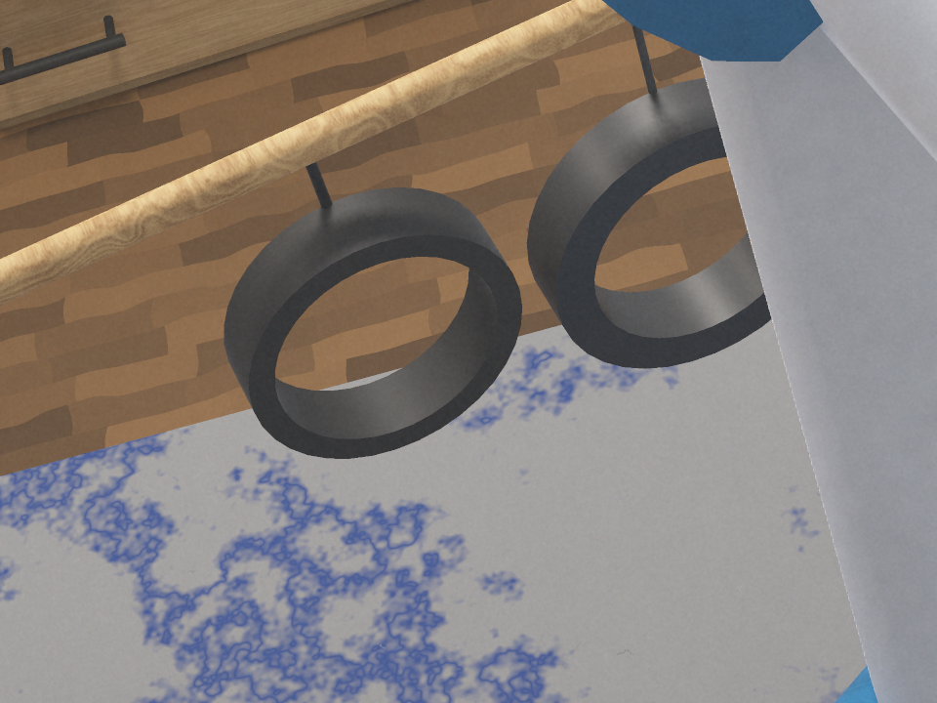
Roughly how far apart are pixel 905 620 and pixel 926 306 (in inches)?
5.24

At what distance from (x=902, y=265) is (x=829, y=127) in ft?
0.158

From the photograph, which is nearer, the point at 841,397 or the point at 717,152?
the point at 841,397

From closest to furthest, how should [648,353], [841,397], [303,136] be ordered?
[841,397]
[303,136]
[648,353]

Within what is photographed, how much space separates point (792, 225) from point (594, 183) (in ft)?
0.760

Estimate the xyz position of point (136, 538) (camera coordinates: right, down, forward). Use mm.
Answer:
(-144, 81, 1206)

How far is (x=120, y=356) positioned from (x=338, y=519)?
972 millimetres

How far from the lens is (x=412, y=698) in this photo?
1.121 m

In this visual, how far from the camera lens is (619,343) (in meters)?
0.923

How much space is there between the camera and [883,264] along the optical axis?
647 millimetres

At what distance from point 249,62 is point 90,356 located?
1.046 feet

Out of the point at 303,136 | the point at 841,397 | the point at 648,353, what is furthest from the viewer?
the point at 648,353

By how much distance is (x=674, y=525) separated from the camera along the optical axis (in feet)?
3.760

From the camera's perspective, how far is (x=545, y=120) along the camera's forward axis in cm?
219.3

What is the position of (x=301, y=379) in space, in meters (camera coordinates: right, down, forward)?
(-0.125, 0.021, 2.078)

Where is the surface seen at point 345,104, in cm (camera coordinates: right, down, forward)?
(-3.7, -7.5, 84.4)

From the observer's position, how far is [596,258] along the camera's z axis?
0.891 meters

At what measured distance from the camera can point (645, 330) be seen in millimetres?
930

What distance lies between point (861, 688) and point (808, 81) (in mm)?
292

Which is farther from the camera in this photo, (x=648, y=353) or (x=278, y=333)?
(x=648, y=353)

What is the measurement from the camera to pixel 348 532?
46.54 inches

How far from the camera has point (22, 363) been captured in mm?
2152
